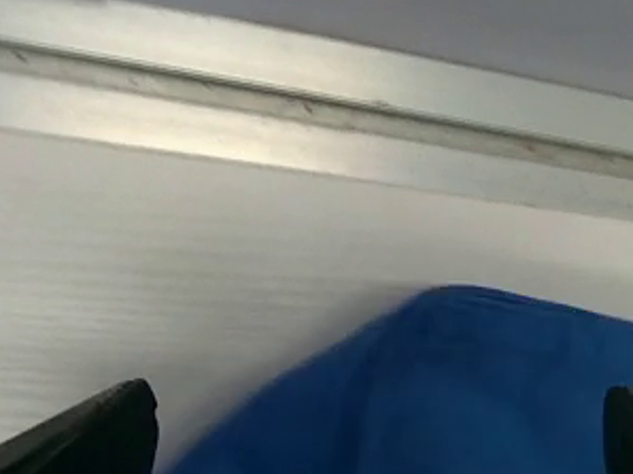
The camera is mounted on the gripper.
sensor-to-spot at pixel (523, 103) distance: 27 cm.
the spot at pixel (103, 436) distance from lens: 13 cm.
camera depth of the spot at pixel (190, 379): 25 cm.
